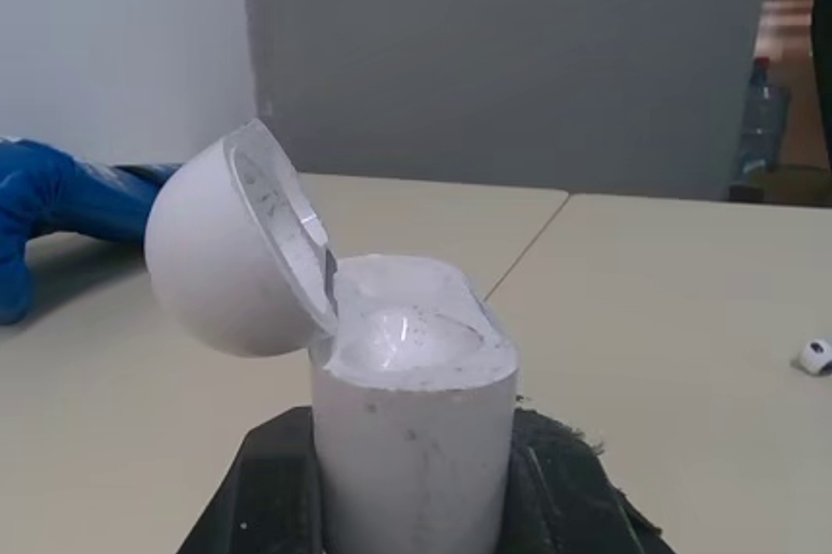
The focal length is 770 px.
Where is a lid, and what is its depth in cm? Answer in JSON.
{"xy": [235, 245], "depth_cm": 6.8}
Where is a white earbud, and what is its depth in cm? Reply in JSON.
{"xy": [817, 357], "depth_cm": 36.9}
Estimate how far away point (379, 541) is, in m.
0.07
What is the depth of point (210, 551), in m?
0.07
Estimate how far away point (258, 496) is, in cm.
7.2
